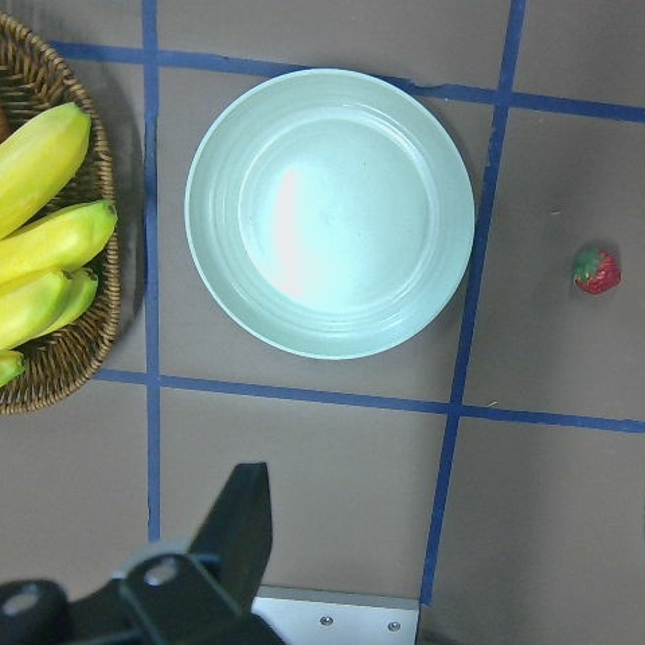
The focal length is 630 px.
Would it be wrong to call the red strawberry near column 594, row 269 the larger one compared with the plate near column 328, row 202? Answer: yes
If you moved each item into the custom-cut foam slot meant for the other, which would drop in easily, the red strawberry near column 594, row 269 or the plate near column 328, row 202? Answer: the red strawberry
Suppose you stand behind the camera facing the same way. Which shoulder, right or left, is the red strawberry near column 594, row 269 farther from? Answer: left
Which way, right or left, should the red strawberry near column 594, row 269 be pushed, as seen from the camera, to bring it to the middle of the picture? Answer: left
